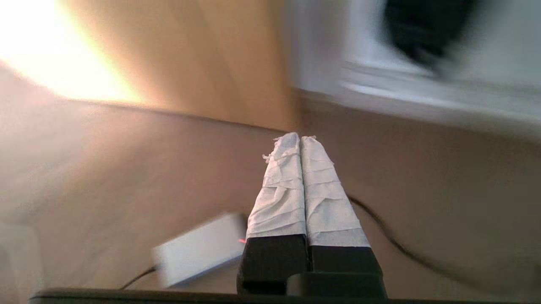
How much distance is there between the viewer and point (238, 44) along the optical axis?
50.5 cm

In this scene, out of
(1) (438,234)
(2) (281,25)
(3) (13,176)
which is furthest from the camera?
(3) (13,176)

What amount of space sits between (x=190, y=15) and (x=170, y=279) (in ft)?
1.870

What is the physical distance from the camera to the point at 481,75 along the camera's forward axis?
0.709 m

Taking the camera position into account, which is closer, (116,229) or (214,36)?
(214,36)

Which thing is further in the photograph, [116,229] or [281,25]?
[116,229]

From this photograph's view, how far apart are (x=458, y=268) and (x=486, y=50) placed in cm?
57.6

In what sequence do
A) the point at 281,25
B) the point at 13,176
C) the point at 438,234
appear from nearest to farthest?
the point at 281,25 → the point at 438,234 → the point at 13,176

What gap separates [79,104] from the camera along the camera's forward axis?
3.204 feet

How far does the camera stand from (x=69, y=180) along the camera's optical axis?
0.851m

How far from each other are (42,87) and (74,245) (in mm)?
680

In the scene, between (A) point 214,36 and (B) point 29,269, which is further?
(B) point 29,269

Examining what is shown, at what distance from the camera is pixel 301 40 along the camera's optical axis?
1.978ft

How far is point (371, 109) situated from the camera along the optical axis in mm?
784

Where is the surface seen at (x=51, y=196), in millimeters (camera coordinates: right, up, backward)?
(-683, -125, -836)

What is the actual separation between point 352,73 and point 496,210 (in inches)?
19.41

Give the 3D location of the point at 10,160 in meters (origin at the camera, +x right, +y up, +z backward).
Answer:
(-0.887, -0.017, -0.915)

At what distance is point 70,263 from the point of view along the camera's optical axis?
0.742m

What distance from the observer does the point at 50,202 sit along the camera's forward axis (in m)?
0.828

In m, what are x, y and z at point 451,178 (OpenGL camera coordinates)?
(0.455, -0.058, -0.689)

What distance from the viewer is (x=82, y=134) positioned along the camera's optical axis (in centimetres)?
91.9

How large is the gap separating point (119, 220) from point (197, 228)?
26.8 cm

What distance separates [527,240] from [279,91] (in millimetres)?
654
